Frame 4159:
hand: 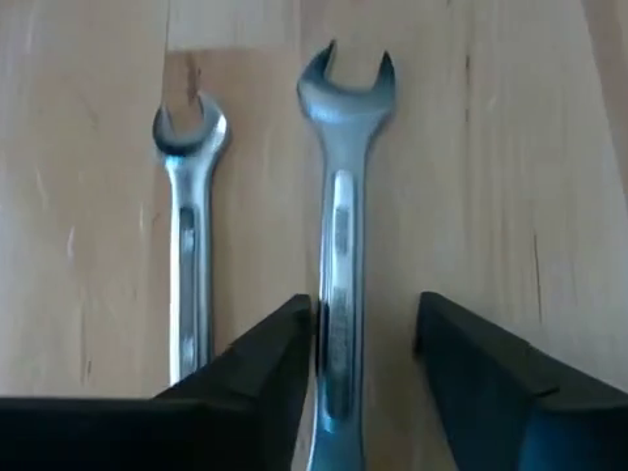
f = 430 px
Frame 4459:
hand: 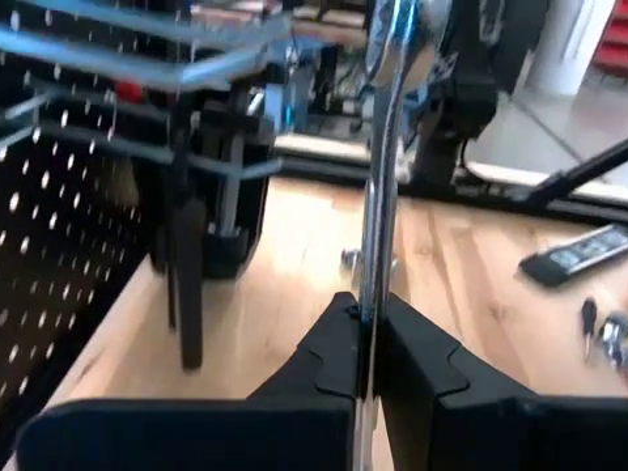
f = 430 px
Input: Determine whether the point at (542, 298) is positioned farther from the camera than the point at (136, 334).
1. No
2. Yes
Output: 2
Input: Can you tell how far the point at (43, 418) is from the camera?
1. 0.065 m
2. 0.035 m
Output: 2
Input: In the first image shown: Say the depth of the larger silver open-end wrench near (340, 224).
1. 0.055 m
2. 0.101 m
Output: 2
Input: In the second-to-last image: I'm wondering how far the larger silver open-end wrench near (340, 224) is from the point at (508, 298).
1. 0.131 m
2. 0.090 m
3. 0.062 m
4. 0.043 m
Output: 4
